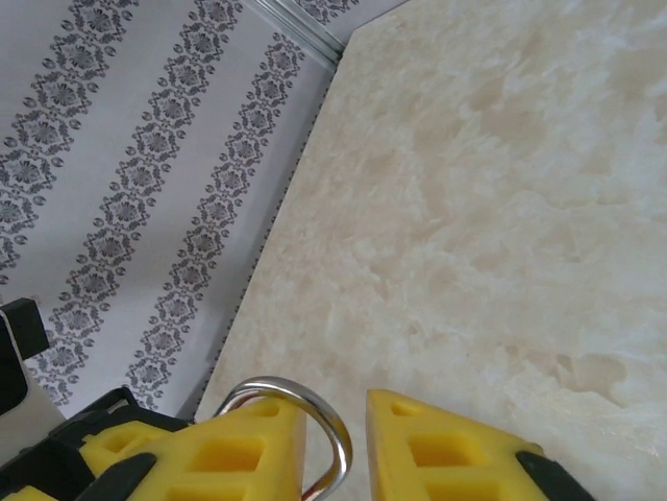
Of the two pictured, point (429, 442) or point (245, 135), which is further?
point (245, 135)

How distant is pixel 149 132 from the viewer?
0.638 metres

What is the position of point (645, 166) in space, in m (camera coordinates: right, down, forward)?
(0.206, -0.058, 0.267)

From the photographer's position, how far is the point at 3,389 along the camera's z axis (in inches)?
5.94

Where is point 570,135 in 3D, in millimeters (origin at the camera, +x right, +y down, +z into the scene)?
(185, -94, 318)

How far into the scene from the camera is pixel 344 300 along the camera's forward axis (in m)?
0.464

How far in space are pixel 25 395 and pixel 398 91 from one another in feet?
1.647

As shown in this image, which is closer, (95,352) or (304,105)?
(95,352)

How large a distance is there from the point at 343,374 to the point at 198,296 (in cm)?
38.5

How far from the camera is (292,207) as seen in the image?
651 millimetres

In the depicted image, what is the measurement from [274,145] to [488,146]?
462 mm

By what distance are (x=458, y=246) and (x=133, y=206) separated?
1.675 ft

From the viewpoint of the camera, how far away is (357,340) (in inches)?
16.59

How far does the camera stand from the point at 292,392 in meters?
0.086

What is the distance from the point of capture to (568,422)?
0.818ft

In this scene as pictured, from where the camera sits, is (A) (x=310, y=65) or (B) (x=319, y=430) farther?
(A) (x=310, y=65)

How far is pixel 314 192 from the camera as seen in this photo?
0.612 metres
